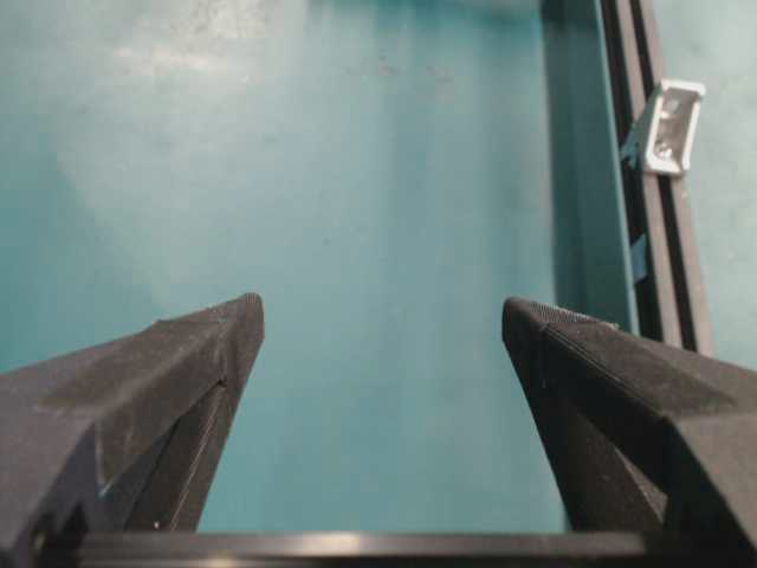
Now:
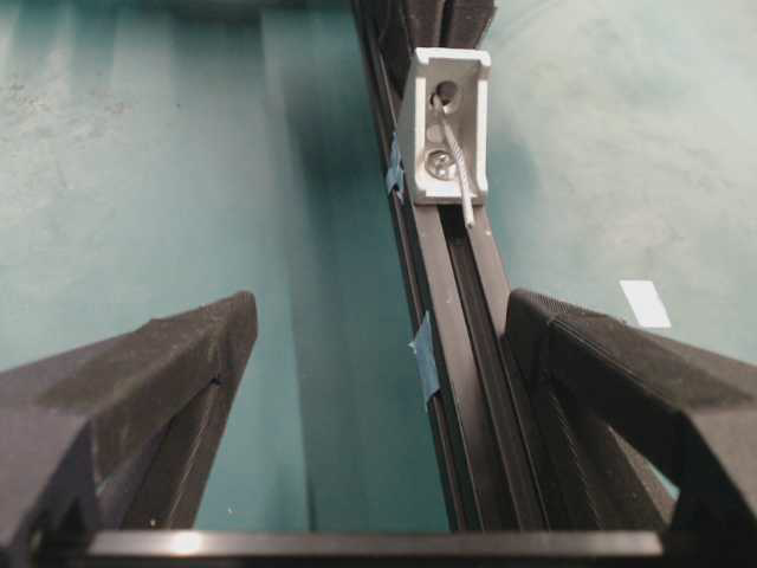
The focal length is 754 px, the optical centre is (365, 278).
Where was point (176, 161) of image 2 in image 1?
[482, 121]
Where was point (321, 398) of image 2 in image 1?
[566, 275]
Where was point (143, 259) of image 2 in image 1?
[465, 180]
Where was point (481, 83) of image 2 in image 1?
[696, 105]
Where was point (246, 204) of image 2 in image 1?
[524, 154]
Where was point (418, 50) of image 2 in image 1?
[662, 81]
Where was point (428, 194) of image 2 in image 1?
[652, 167]
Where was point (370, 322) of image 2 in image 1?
[597, 237]
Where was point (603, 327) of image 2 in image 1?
on the gripper
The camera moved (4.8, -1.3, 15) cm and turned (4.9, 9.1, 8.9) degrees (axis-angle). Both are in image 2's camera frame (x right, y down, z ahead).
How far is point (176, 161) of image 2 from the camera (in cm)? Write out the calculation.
Match in image 1: (482, 121)
Lens distortion: small
Corrected for the turn = (482, 121) rotated by (-4.9, -9.1, -8.9) degrees = (341, 182)
Disparity in x = 341 - 176 = 165 px
Pixels from centre = 341 - 365 = -24 px
Depth = (focal length · move right - pixels from centre · move ahead) / disparity = (754 · 4.8 - (-24) · 15) / 165 = (3619.2 - (-360)) / 165 = 3979.2 / 165 = 24.1 cm
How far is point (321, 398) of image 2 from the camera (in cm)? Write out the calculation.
Match in image 1: (566, 275)
Lens distortion: small
Corrected for the turn = (566, 275) rotated by (-4.9, -9.1, -8.9) degrees = (445, 318)
Disparity in x = 445 - 321 = 124 px
Pixels from centre = 445 - 365 = 80 px
Depth = (focal length · move right - pixels from centre · move ahead) / disparity = (754 · 4.8 - 80 · 15) / 124 = (3619.2 - 1200) / 124 = 2419.2 / 124 = 19.5 cm
